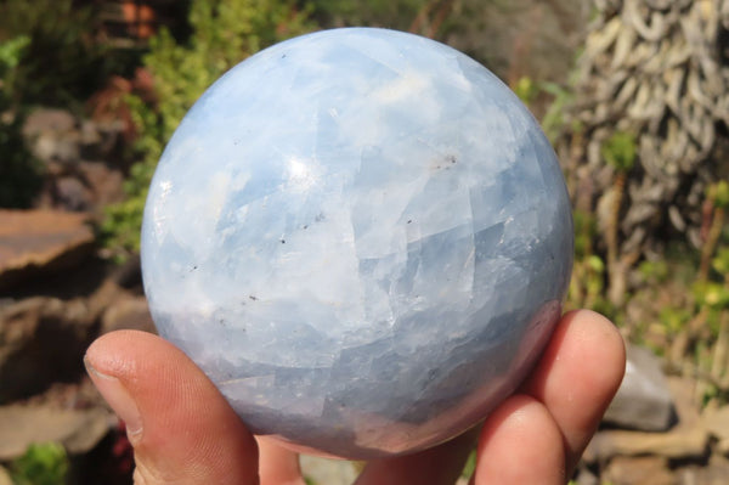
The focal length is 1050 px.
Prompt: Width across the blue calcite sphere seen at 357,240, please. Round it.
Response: 7 cm

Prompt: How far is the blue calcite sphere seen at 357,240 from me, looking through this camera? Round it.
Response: 17 cm

